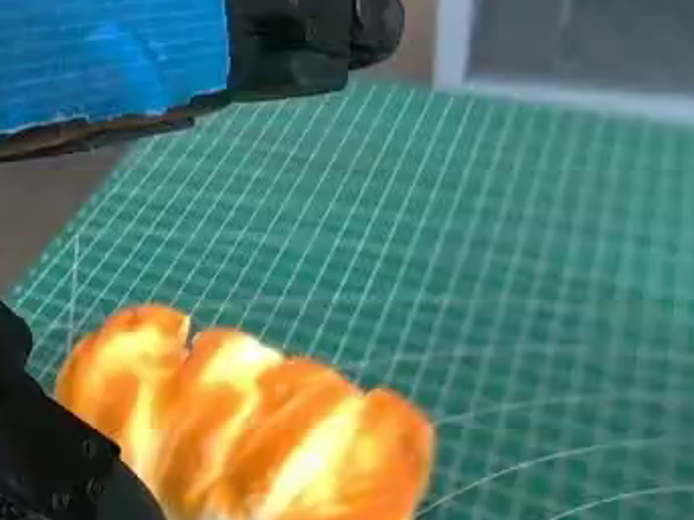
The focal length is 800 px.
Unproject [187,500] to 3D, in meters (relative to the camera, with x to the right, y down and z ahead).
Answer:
(-0.042, 0.063, 0.205)

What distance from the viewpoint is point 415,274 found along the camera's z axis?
0.986ft

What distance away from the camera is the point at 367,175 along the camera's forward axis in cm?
34.1

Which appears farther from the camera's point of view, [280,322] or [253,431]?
[280,322]

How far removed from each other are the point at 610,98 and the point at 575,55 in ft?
0.301

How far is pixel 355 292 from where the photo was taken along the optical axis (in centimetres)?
29.5

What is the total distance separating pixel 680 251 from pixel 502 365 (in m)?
0.085

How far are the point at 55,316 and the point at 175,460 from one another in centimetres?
11.1

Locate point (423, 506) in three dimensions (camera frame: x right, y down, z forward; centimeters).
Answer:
(2.1, 7.1, 23.6)

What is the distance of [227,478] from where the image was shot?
201 millimetres

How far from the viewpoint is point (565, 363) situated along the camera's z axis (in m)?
0.271

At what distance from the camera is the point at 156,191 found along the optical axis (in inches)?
13.35

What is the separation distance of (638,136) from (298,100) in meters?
0.150

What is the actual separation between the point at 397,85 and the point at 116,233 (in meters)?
0.148

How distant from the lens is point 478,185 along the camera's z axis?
33.4 cm

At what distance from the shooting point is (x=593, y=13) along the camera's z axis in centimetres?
132.7

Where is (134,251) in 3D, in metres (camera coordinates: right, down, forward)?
(-0.086, -0.003, 0.313)

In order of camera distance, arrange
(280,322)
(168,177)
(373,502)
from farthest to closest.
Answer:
(168,177) > (280,322) > (373,502)

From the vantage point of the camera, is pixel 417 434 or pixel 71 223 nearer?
pixel 417 434

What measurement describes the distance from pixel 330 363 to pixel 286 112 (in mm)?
150

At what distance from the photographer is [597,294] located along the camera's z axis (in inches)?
11.48

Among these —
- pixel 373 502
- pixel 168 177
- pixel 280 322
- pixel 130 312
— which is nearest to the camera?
pixel 373 502
